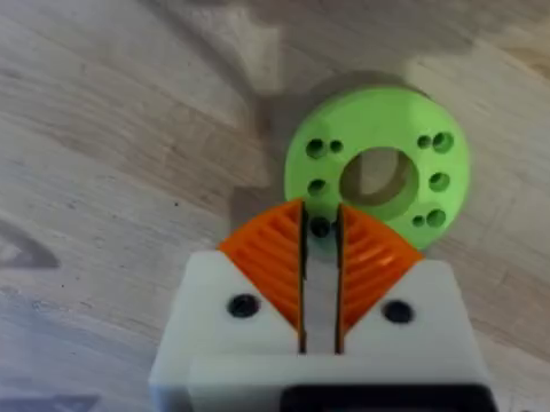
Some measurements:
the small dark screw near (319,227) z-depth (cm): 21
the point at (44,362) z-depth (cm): 26
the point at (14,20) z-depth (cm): 19
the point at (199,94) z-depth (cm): 20
